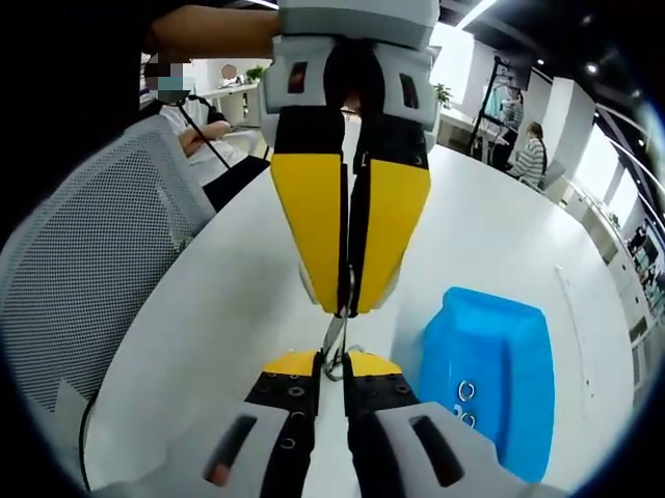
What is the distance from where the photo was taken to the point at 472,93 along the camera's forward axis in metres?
2.42

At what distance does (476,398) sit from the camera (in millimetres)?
126

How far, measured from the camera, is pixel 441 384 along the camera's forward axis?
4.28 inches

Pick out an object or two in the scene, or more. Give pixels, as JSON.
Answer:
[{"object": "tweezers", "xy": [337, 348]}]

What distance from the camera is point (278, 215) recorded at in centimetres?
26.2

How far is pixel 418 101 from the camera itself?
69 millimetres

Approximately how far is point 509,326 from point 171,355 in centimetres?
30.4

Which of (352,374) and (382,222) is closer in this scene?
(382,222)

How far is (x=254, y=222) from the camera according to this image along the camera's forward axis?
0.25 metres

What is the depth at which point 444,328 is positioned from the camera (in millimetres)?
132

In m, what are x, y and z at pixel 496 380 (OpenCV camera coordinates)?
(0.151, 0.118, 0.136)

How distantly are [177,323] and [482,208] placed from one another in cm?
48.5

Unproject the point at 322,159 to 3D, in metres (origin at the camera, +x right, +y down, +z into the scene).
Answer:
(-0.003, -0.028, 0.061)

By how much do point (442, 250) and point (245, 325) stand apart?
0.757ft

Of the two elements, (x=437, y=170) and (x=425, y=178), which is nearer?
(x=425, y=178)

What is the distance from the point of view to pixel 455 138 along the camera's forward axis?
2.09 metres

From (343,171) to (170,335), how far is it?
0.19m

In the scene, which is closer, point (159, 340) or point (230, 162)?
point (159, 340)
